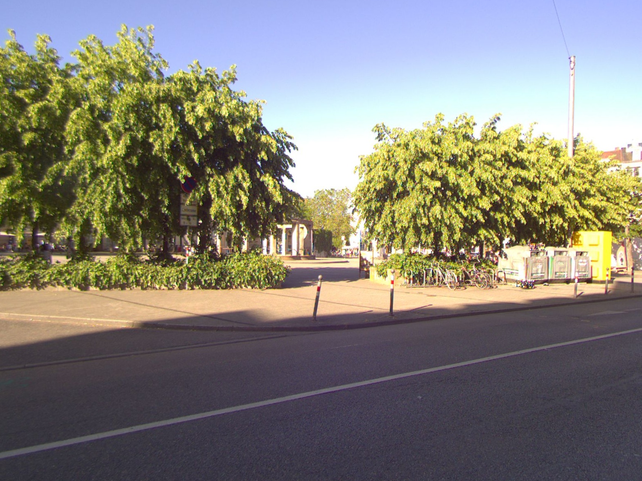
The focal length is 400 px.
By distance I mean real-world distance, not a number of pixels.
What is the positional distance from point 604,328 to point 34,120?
15.0 metres

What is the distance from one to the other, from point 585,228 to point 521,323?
1455 cm

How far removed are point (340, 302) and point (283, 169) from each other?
6484 millimetres

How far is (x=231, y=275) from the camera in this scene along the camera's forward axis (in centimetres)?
1397

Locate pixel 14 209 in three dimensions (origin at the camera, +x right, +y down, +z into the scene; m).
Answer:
(-9.02, -0.87, 12.27)

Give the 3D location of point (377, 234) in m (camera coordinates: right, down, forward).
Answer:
(2.46, -0.25, 17.38)

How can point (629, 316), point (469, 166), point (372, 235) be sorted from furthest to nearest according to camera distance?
point (372, 235) > point (469, 166) > point (629, 316)

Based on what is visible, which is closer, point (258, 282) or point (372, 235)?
point (258, 282)

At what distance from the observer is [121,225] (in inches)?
489

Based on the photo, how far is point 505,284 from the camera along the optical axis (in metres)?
16.1

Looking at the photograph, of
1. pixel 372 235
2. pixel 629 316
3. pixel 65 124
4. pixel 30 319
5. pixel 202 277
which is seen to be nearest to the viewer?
pixel 30 319

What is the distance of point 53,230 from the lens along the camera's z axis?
12005 millimetres

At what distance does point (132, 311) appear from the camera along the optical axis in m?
9.13

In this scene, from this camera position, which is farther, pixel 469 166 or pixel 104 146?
pixel 469 166

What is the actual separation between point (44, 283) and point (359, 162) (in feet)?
40.0

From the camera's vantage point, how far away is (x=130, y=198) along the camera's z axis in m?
12.8

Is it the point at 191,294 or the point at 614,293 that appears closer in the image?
the point at 191,294

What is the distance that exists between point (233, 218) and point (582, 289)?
43.2 ft

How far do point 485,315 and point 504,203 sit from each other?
9.53 meters

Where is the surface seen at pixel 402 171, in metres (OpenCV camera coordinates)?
(3.26, -2.63, 15.97)

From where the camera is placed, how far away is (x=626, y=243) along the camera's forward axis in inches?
1409

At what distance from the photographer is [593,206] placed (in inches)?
782

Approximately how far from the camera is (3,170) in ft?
41.1
